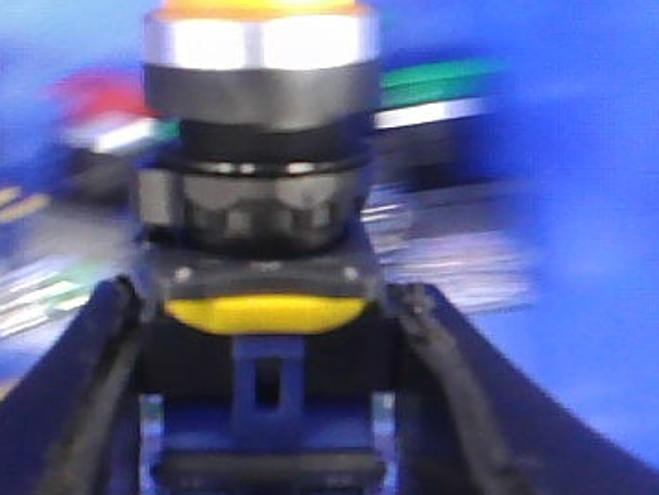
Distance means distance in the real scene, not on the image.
Going straight from the spot at pixel (150,340) to the spot at pixel (45,473) covers 1.3 inches.
The camera sees the spot at pixel (233,307) at a depth of 4.1 inches.
From where the picture was taken, the spot at pixel (45,473) is about 3.0 inches away.
From the spot at pixel (167,274) to the spot at pixel (233,307) it is 0.3 inches.
The estimated depth of the spot at pixel (292,416) from the camera is 4.3 inches.
